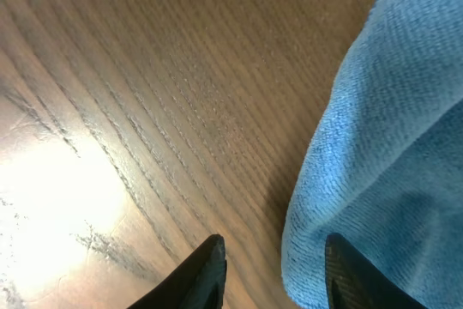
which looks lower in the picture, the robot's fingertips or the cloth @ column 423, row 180 The robot's fingertips.
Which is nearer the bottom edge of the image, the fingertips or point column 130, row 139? The fingertips.
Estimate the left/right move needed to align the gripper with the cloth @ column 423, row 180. Right by 0.075 metres.
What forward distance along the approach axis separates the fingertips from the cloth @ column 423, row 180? Roughly 0.048 metres.
